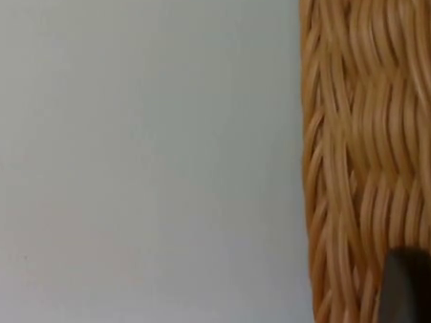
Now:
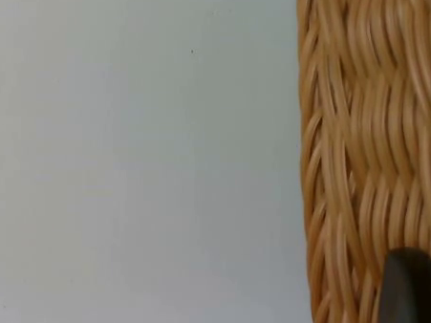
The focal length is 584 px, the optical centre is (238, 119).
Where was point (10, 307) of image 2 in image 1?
[30, 255]
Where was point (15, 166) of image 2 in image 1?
[44, 97]
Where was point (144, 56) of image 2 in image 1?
out of view
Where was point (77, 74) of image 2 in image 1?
out of view
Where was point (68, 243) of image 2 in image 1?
[97, 189]
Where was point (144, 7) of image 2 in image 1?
out of view
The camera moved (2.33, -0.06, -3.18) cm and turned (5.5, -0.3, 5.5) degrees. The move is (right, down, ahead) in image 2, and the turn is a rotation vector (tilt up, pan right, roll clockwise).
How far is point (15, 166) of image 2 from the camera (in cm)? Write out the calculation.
Match in image 1: (44, 97)
Lens distortion: small
Without the rotation = (44, 97) rotated by (-5.5, 0.3, -5.5) degrees = (48, 172)
Parallax in x = 48 − 15 = 33 px
Pixels from centre = 48 − 238 = -190 px
Depth = (focal length × move right − pixels from centre × move ahead) ÷ parallax = (584 × 2.33 − (-190) × (-3.18)) ÷ 33 = (1360.72 − 604.2) ÷ 33 = 756.52 ÷ 33 = 22.9 cm
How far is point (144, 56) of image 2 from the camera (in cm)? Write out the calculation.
Match in image 1: out of view, so can't triangulate
Estimated depth ≈ 26.7 cm
